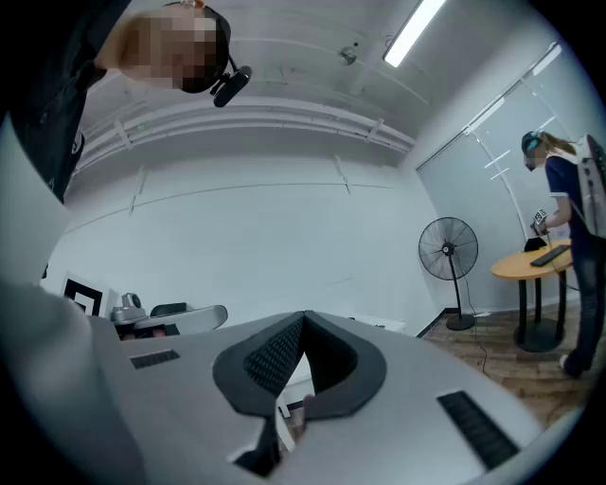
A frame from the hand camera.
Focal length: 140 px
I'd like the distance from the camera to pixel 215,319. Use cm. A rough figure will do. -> 14 cm
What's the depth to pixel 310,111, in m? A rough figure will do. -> 1.23 m
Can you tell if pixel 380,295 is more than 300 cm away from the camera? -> no
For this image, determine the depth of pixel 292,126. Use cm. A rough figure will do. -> 132 cm
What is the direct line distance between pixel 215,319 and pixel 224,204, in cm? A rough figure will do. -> 135 cm
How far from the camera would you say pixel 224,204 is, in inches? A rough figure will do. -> 49 in
